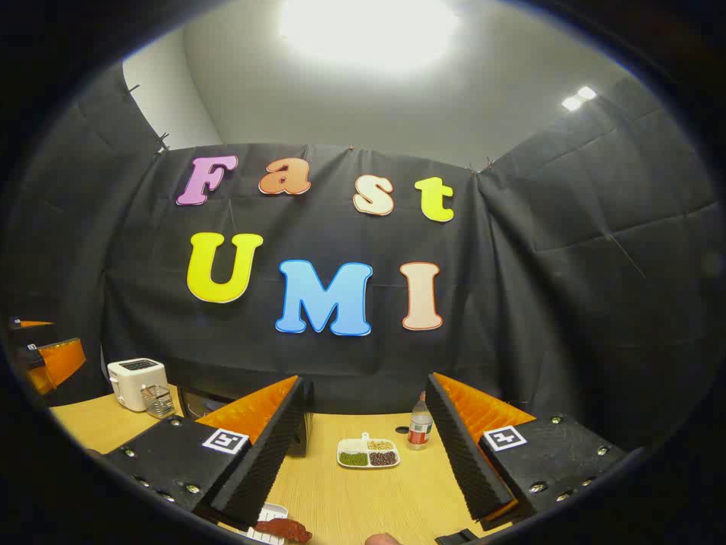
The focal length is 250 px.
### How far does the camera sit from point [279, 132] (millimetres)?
2151 millimetres

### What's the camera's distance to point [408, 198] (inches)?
41.6 inches

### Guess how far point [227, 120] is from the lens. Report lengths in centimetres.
186.3 centimetres

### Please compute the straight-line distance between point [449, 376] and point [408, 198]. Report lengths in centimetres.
88.7 centimetres

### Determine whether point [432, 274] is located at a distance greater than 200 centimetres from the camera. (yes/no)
no

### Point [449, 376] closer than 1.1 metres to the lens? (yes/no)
yes

